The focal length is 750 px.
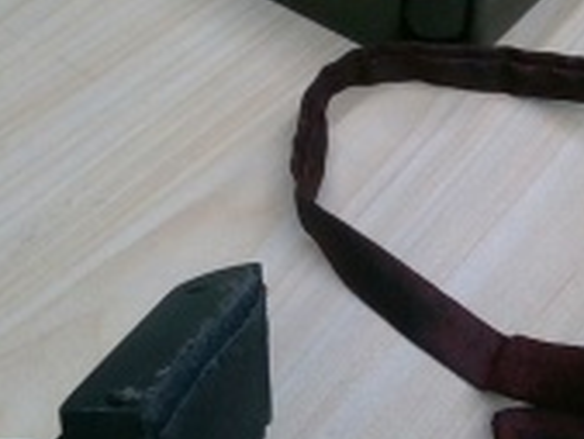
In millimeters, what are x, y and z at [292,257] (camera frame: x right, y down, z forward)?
(1, 10, 198)

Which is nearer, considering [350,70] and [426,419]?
[426,419]

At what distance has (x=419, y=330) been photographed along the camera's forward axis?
0.178 meters

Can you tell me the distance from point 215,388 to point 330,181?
0.443ft

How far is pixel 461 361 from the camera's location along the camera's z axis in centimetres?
17.2

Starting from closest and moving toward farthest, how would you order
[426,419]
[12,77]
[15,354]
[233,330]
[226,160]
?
[233,330] < [426,419] < [15,354] < [226,160] < [12,77]

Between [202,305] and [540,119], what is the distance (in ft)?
0.515

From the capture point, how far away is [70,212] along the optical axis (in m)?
0.218

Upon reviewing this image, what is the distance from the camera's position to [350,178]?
212 mm

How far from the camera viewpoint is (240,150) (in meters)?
0.224

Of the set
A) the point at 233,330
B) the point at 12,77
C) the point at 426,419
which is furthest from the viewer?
the point at 12,77

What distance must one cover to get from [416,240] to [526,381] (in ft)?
0.166

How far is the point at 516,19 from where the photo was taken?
238 millimetres

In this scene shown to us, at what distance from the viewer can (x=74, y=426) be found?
0.233ft

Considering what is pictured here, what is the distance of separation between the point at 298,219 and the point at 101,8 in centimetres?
11.4

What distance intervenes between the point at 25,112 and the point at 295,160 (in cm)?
8.7

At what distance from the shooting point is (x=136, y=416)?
69 mm

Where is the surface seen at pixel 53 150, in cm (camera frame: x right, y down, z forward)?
(-6.6, -1.9, 23.3)

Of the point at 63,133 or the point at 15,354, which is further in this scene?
the point at 63,133

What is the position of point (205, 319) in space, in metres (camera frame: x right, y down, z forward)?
(-0.009, 0.011, 0.086)

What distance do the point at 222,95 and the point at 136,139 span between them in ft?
0.095

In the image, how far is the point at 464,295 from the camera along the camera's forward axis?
0.603 ft

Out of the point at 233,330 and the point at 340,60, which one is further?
the point at 340,60
